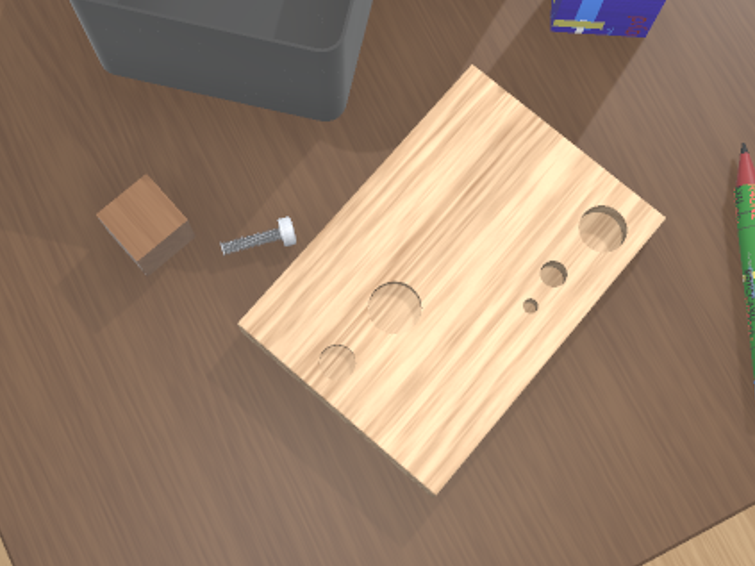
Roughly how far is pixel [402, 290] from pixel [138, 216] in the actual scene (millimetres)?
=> Around 142 millimetres
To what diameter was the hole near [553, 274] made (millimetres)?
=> Around 14 millimetres
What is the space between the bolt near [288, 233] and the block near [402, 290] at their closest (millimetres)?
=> Around 9 millimetres
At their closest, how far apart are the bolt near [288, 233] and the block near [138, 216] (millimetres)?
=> Around 15 millimetres
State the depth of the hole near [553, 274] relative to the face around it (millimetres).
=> Around 13 millimetres
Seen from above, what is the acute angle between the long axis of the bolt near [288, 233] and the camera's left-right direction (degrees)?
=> Around 16 deg
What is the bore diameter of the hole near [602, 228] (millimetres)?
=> Around 26 millimetres
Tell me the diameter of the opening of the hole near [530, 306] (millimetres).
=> Around 8 millimetres
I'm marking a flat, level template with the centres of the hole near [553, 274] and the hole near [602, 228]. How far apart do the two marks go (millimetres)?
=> Around 36 millimetres
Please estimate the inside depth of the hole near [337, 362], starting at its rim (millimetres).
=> Around 4 millimetres
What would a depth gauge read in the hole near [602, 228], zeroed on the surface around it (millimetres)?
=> Around 13 millimetres
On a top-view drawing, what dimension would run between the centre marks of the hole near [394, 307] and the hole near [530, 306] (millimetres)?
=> Around 70 millimetres
